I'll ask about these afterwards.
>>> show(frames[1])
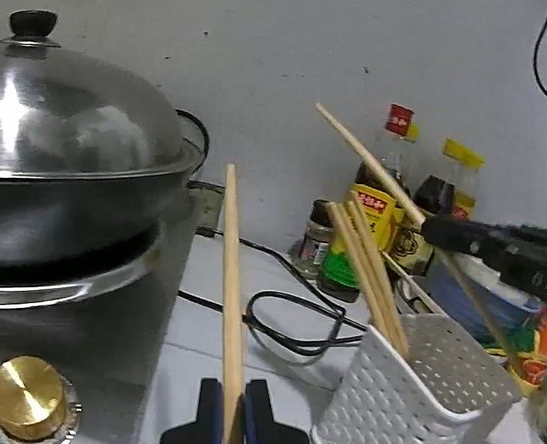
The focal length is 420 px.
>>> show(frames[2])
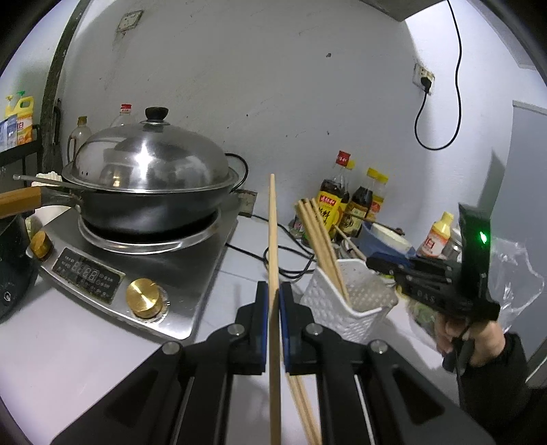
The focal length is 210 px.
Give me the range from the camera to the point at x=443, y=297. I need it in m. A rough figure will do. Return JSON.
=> {"estimate_m": 0.14}
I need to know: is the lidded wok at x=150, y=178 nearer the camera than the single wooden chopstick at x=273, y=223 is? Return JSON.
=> {"estimate": false}
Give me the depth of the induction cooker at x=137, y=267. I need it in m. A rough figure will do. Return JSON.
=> {"estimate_m": 0.22}
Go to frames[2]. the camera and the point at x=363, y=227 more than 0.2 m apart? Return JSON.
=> {"estimate": true}
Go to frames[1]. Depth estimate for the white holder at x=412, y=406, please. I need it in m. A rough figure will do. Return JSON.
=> {"estimate_m": 0.22}
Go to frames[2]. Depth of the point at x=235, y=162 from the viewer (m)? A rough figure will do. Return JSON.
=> {"estimate_m": 0.57}
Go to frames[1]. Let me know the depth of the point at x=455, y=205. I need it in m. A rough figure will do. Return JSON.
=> {"estimate_m": 0.60}
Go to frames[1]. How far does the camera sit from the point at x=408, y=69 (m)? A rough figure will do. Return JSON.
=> {"estimate_m": 0.58}
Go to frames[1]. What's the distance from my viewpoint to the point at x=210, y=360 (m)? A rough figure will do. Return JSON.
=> {"estimate_m": 0.36}
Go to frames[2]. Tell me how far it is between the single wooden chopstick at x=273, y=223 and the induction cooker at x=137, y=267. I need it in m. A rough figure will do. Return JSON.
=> {"estimate_m": 0.19}
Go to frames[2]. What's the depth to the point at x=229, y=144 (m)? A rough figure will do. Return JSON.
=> {"estimate_m": 0.54}
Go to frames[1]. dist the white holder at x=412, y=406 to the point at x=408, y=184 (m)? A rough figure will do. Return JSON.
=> {"estimate_m": 0.46}
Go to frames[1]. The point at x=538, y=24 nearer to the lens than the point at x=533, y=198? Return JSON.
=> {"estimate": true}
